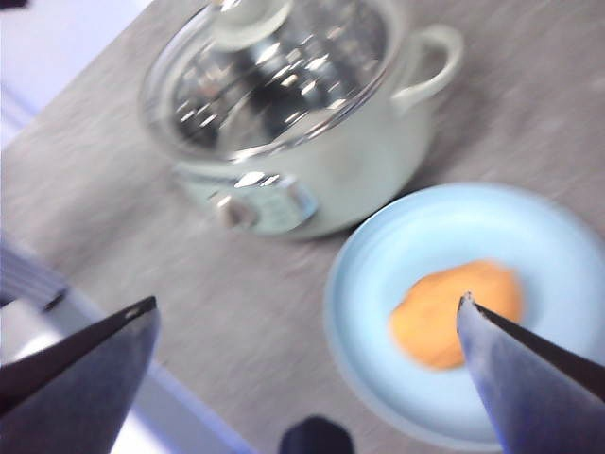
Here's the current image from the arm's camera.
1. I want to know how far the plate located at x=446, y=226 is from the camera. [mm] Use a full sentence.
In camera coordinates, the plate located at x=446, y=226 has a depth of 364 mm.
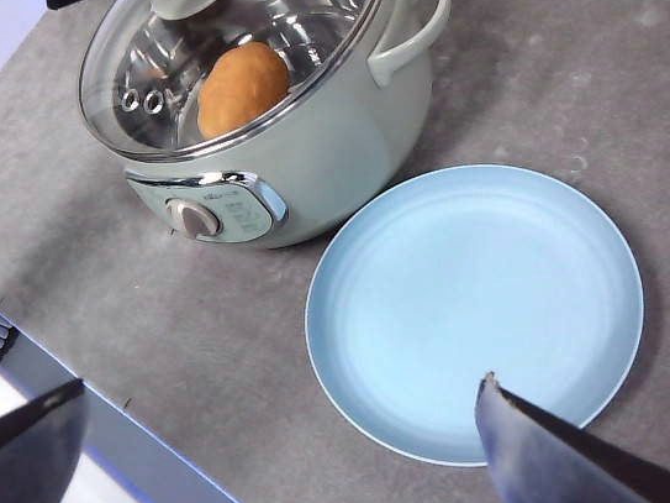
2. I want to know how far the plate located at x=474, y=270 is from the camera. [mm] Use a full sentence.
In camera coordinates, the plate located at x=474, y=270 has a depth of 372 mm.
